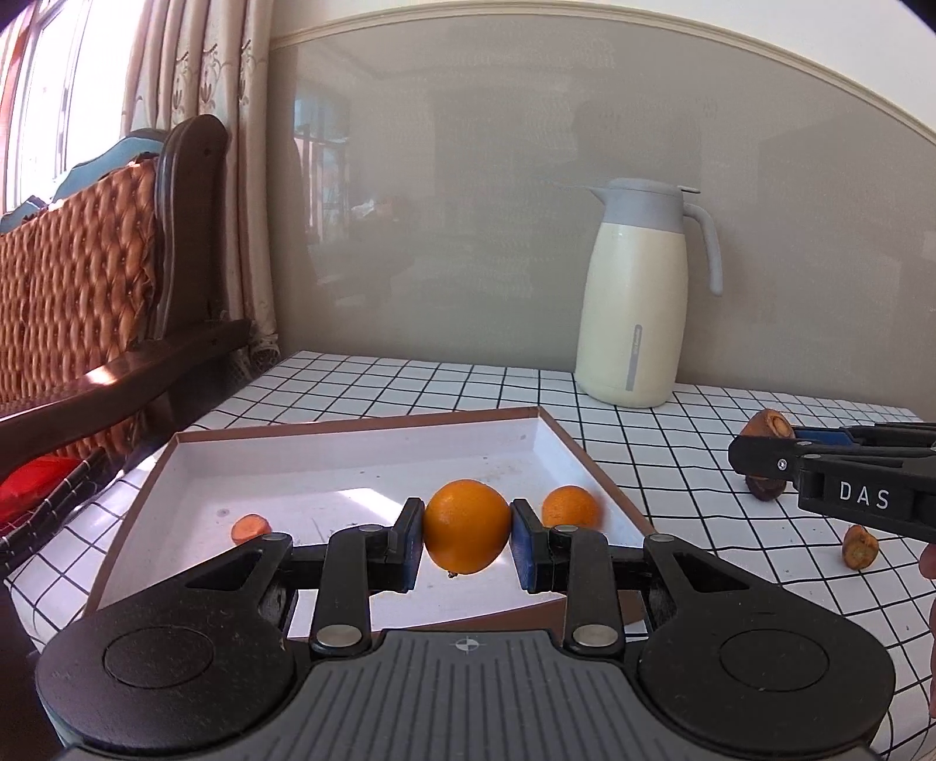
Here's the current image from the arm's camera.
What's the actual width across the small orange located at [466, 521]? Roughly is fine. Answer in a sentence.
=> To grasp the small orange located at [466, 521], the gripper must open about 3 centimetres.
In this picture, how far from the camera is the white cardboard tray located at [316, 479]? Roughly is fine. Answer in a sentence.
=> The white cardboard tray located at [316, 479] is at a depth of 35 centimetres.
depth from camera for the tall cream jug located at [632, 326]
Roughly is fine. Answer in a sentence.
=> Seen from the camera, the tall cream jug located at [632, 326] lies at a depth of 47 centimetres.
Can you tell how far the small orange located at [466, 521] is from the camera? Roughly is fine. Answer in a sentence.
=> The z-distance from the camera to the small orange located at [466, 521] is 13 centimetres.
